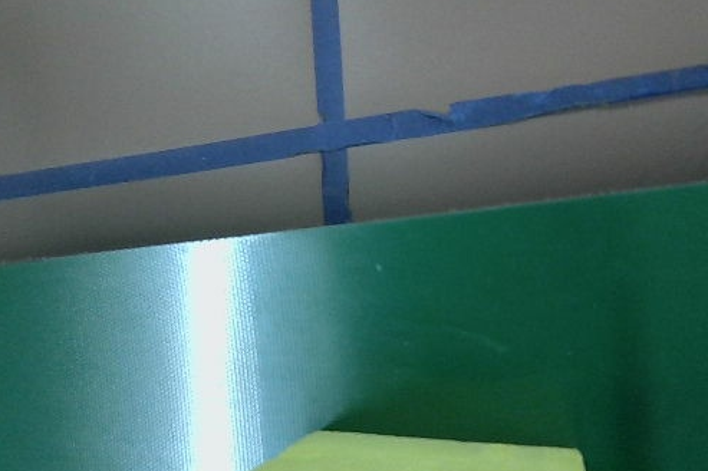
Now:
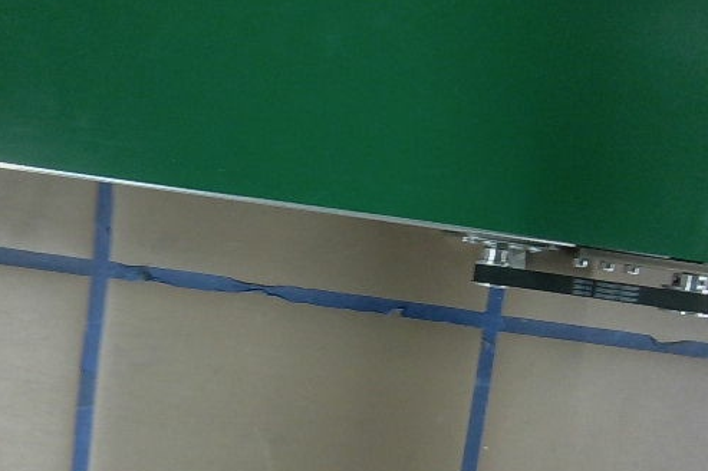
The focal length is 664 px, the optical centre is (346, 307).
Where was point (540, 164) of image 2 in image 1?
out of view
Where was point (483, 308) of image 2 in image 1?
out of view
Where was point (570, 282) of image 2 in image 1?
out of view
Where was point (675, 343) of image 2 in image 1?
out of view
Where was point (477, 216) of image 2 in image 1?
out of view
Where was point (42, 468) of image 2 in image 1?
out of view
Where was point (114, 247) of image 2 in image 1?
out of view
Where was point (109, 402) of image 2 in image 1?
out of view
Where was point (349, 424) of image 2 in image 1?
out of view
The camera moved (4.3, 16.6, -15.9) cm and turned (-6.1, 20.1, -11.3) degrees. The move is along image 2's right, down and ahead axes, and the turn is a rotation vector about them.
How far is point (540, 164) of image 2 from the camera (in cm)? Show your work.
Same point in image 1: out of view, so can't triangulate
Depth ≈ 33.1 cm
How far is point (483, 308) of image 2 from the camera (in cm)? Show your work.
Same point in image 1: out of view, so can't triangulate
Depth ≈ 41.4 cm
